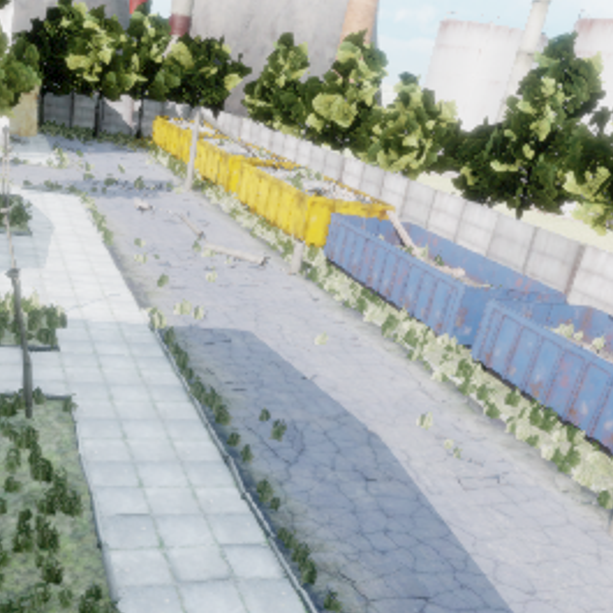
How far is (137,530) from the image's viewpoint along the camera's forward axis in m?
12.5

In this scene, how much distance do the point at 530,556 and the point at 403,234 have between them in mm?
23695

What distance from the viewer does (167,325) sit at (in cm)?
2360

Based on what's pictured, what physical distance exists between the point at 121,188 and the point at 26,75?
1230 cm

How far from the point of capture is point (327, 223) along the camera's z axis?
130ft

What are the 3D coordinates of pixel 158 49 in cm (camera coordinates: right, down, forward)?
(-1369, -2258, 7020)

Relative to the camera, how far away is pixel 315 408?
19.5m

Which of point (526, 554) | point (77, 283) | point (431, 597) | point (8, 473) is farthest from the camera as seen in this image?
point (77, 283)

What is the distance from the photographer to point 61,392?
56.7 feet

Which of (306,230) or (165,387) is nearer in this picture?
(165,387)

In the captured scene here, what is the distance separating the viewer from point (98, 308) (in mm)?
23772

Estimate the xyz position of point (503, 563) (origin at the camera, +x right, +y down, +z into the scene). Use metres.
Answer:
(3.76, 5.00, 14.09)

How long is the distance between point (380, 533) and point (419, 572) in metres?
1.26

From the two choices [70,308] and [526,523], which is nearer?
[526,523]

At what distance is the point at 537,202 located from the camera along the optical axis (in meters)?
39.4

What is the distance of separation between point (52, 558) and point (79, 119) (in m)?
69.9

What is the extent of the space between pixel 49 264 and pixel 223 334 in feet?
27.4

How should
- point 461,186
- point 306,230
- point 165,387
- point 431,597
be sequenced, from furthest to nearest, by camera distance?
point 461,186, point 306,230, point 165,387, point 431,597

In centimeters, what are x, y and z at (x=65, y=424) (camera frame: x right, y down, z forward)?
(-535, 264, 1577)

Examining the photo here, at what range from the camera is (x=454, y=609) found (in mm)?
12329

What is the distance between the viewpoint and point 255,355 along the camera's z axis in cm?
2255

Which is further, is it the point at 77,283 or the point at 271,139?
the point at 271,139

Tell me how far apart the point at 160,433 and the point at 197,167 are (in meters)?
44.1
